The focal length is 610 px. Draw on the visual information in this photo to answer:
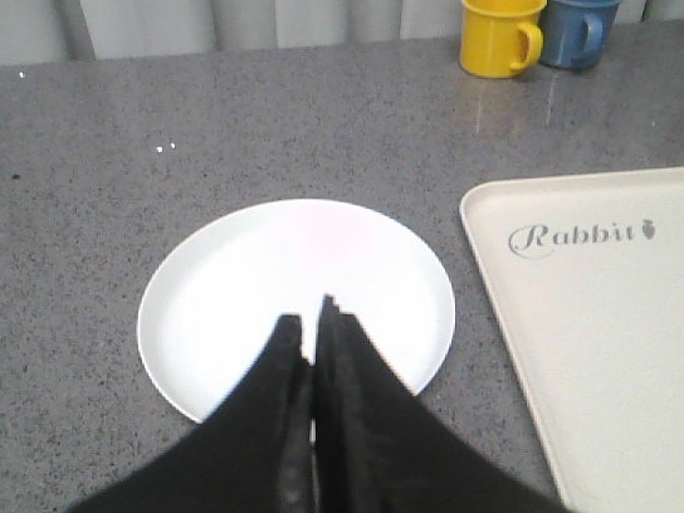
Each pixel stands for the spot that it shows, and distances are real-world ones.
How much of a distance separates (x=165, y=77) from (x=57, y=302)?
0.307m

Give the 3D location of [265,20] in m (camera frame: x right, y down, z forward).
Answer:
(-0.081, -0.252, 0.645)

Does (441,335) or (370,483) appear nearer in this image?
(370,483)

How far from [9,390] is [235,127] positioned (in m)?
0.288

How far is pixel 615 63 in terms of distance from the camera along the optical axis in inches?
23.95

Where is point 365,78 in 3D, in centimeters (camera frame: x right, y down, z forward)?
(2.3, -17.7, 60.6)

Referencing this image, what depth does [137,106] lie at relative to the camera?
22.75 inches

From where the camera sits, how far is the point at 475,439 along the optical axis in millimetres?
323

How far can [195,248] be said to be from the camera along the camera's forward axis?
409mm

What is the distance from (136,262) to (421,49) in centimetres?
38.9

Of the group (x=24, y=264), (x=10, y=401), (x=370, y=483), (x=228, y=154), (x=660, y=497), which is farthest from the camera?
(x=228, y=154)

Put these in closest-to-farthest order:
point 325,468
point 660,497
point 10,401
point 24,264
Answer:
point 325,468, point 660,497, point 10,401, point 24,264

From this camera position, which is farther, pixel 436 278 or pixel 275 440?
pixel 436 278

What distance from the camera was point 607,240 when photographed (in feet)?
1.374

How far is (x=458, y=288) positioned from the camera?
39.9cm

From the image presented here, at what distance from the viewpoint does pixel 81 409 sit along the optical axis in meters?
0.341

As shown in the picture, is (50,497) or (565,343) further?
(565,343)

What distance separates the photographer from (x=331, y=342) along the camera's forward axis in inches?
4.28

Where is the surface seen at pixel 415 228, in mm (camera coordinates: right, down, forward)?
(53, -20, 443)

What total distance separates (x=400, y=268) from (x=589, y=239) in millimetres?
129

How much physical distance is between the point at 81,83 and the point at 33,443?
1.348ft

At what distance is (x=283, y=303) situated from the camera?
0.394 m

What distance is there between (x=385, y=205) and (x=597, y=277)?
0.500 feet
